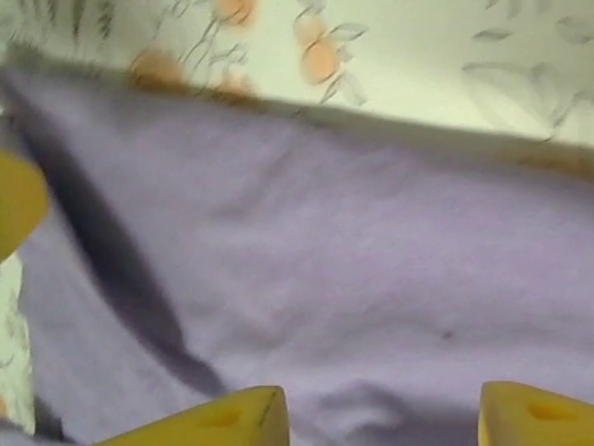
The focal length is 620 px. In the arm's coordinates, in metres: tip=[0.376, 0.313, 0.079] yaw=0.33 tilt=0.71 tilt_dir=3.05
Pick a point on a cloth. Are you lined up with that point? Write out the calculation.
Cloth: at (218, 251)
Spot straight below the gripper: (548, 293)
Gap right in the image ≈ -0.119 m
Gap up in the image ≈ -0.010 m, ignoring height (the point only appears above the landing spot because of the viewpoint)
Image right, in the arm's axes = (cos(yaw), sin(yaw)) = (cos(0.33), sin(0.33)) = (0.946, 0.324)
Image up, in the arm's axes = (-sin(yaw), cos(yaw)) = (-0.324, 0.946)
Move = gap right × image right + gap up × image up = -0.119 × (0.946, 0.324) + (-0.010) × (-0.324, 0.946) = (-0.109, -0.048) m
New position = tip + move = (0.376, 0.313) + (-0.109, -0.048) = (0.267, 0.265) m
Distance to move = √((-0.109)² + (-0.048)²) = 0.119 m
Lined up (within 0.02 m)? 0.119 ≥ 0.02, so no
